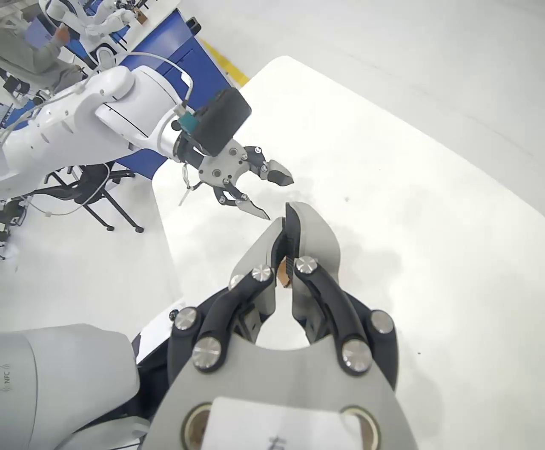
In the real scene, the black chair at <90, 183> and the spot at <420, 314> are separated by 2167 mm, point to point.
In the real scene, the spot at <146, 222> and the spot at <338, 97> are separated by 1936 mm, point to point.
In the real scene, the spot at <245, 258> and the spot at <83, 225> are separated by 3179 mm, point to point.
